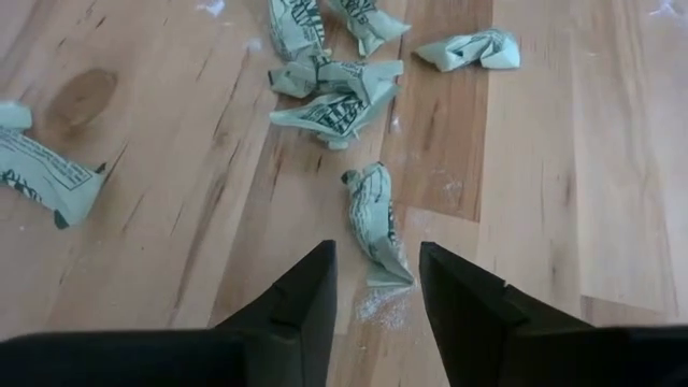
Centering the tool tip on the pale green paper packet at (490, 46) calls for a sideways translation of 53 mm to the right.
The axial distance from the jaws to the pale green paper packet at (490, 46) is 74 mm.
